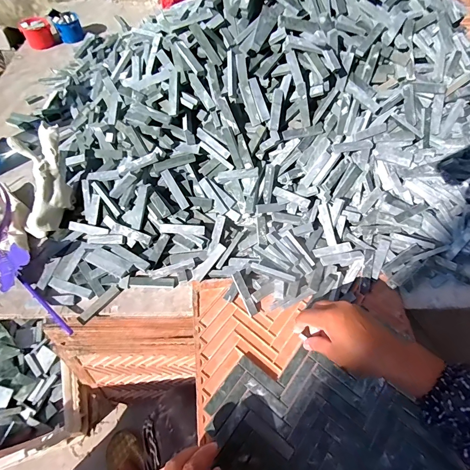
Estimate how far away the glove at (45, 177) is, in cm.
45.4
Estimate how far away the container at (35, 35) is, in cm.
74.8
